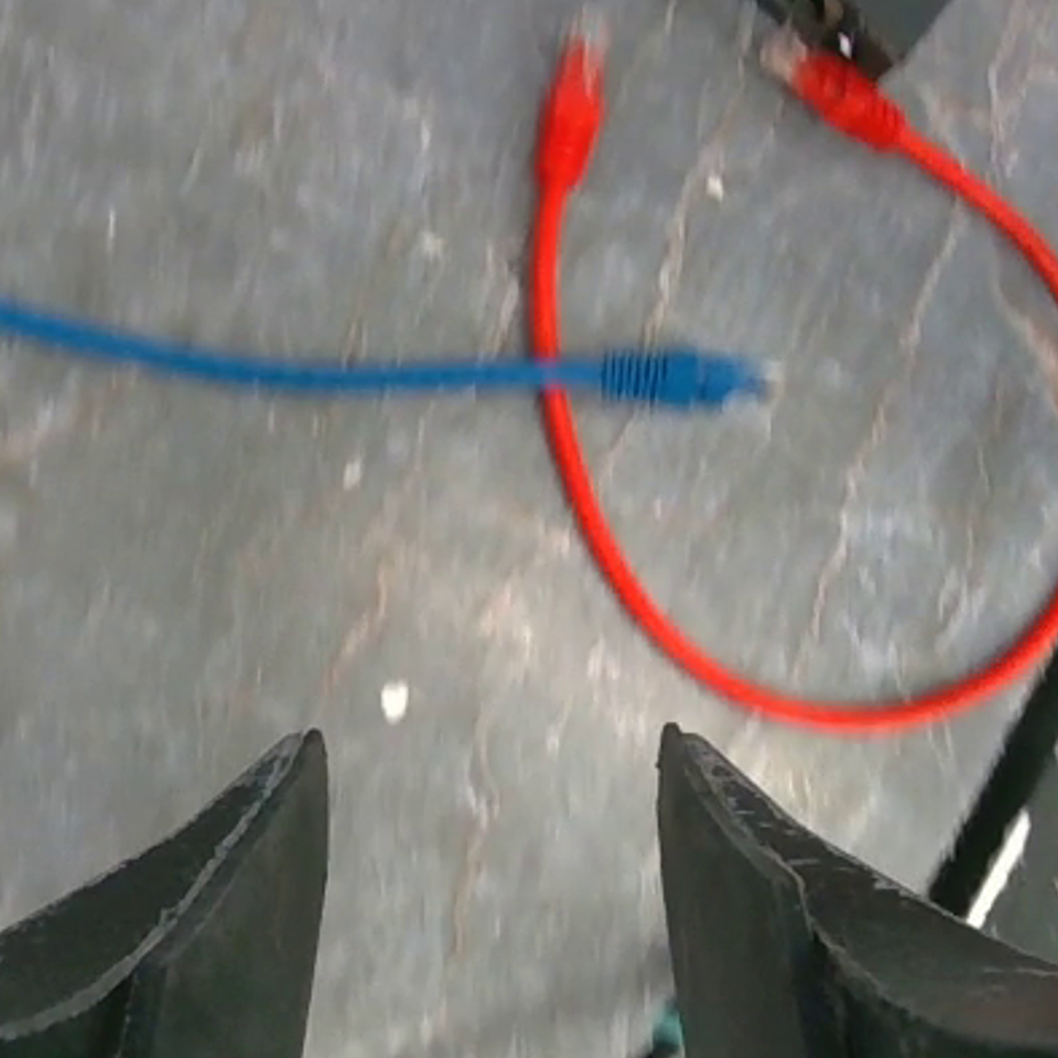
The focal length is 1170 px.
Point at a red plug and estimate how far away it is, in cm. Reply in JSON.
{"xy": [820, 76], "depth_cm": 30.5}
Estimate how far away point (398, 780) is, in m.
0.279
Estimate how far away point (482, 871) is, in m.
0.283
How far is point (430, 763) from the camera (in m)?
0.281
